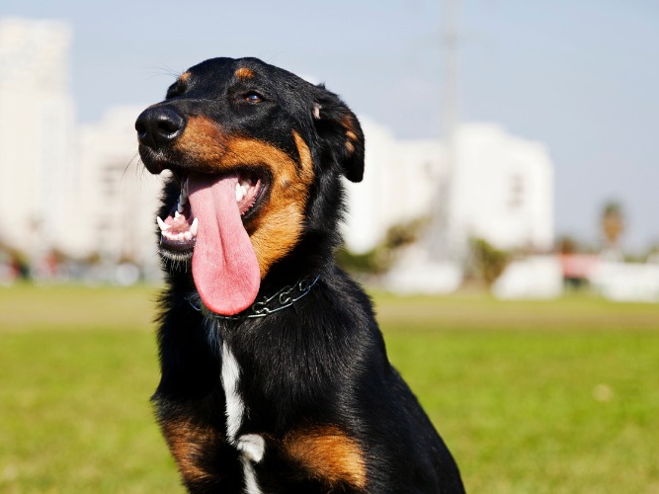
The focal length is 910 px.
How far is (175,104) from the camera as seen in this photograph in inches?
146

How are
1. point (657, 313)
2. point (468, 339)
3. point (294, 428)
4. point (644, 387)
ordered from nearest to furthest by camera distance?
point (294, 428)
point (644, 387)
point (468, 339)
point (657, 313)

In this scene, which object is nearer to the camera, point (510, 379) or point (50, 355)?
point (510, 379)

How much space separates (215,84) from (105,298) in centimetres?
3996

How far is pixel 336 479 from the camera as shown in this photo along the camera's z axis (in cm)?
365

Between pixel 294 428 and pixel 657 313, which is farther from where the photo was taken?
pixel 657 313

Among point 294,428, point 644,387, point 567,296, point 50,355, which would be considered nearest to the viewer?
point 294,428

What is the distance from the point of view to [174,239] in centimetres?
381

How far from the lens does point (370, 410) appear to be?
3731mm

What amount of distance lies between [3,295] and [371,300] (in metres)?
42.5

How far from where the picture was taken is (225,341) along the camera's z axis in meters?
3.90

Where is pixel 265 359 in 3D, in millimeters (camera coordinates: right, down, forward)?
(-269, 470, 3796)

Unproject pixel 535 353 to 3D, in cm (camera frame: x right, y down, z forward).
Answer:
(345, 178, 1521)

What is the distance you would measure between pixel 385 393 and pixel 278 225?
87 centimetres

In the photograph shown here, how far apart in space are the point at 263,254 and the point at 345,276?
462mm

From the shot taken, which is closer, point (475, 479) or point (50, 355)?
point (475, 479)

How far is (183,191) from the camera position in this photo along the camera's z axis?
13.0 ft

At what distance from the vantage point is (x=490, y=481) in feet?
20.4

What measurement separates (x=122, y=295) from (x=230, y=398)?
148ft

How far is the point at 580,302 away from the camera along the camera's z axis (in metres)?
44.5

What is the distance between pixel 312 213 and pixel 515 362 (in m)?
10.4

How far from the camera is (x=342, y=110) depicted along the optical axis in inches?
172

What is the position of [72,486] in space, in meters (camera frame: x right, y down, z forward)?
(-1.71, 1.60, 6.03)
